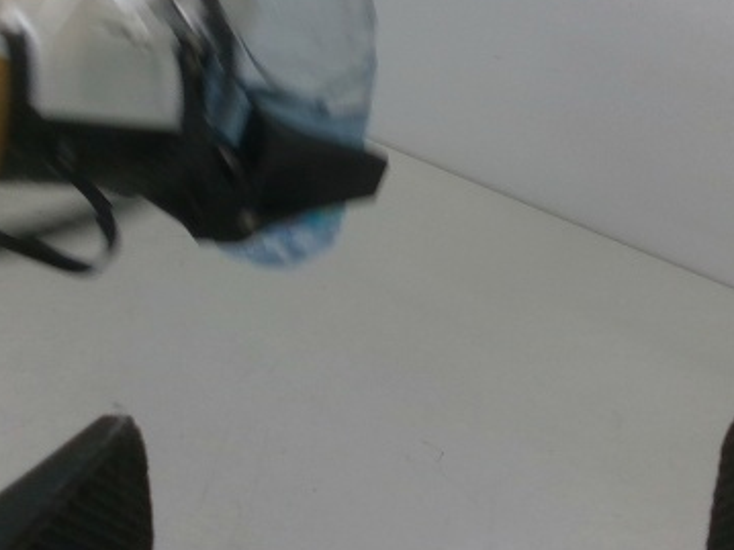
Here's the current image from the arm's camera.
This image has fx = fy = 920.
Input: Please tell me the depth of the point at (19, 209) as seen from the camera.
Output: 641 mm
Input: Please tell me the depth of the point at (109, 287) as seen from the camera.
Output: 595 mm
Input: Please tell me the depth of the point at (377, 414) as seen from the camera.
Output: 538 mm
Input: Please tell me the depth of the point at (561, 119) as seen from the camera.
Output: 604 mm
